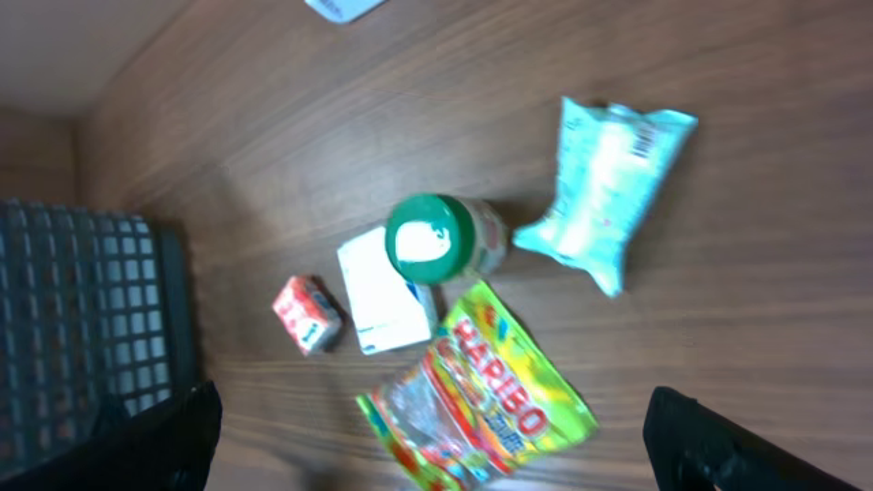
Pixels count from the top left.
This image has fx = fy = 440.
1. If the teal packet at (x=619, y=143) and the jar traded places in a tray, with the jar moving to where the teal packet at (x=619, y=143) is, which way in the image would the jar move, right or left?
right
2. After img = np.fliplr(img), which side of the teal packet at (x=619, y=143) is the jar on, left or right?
right
